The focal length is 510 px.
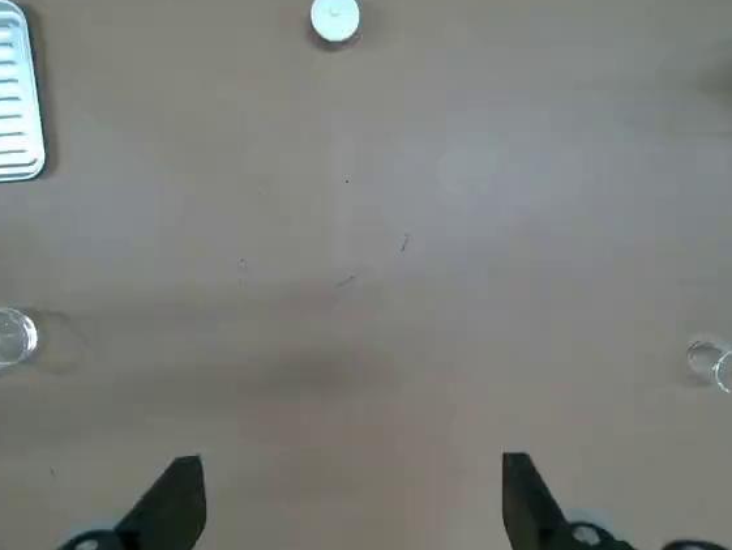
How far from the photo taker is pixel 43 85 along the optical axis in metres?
0.598

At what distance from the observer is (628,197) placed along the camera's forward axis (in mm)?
577

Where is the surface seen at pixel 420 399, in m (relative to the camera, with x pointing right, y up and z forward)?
(0.067, -0.151, 0.612)

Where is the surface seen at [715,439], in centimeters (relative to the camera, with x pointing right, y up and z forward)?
(43.1, -20.3, 59.9)

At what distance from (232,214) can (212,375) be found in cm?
19.7

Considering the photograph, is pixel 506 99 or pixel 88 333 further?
pixel 88 333

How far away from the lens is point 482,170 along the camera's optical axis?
0.583 meters

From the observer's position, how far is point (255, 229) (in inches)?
23.71

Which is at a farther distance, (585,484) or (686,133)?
(585,484)

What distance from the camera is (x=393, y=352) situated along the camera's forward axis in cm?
60.8

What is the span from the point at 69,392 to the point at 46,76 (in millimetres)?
377

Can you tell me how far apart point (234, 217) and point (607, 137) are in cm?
44.4

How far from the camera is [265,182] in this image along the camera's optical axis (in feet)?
1.956

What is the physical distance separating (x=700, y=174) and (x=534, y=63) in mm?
233

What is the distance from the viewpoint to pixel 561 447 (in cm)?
60.9

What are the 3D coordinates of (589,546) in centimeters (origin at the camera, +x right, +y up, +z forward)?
(4.1, -5.0, 9.0)

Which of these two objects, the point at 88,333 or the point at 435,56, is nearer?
the point at 435,56

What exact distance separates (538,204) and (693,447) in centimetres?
35.8

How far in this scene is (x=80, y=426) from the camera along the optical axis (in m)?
0.637

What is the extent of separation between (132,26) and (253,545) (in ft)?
2.104

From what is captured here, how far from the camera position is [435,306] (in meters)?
0.600
